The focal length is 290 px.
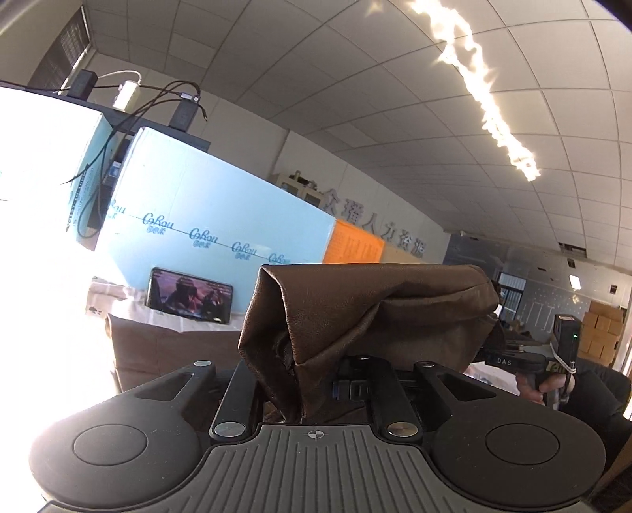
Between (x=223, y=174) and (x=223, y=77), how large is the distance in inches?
136.72

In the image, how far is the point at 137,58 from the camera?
2.545 m

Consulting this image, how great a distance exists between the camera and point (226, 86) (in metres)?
3.144

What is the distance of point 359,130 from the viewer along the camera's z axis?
342.2 cm

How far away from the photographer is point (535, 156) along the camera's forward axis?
87.24 inches

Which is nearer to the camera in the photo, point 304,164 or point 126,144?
point 126,144

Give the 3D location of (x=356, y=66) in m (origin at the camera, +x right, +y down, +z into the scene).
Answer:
(0.348, -1.831, 2.155)

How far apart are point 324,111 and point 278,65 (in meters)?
0.913

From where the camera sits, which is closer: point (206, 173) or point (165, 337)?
point (165, 337)

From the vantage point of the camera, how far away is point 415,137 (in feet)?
10.119

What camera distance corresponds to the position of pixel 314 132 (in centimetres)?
397.7

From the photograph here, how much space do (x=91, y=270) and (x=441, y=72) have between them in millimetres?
2541

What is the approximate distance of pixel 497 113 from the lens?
1961 millimetres

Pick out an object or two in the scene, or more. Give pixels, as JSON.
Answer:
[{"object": "brown leather jacket", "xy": [367, 312]}]

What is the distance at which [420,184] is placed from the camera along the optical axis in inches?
173.59

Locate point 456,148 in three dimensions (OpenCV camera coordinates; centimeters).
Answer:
(158.9, -140.9, 291.6)

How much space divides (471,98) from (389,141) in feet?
5.001

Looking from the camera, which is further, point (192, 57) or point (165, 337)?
point (192, 57)
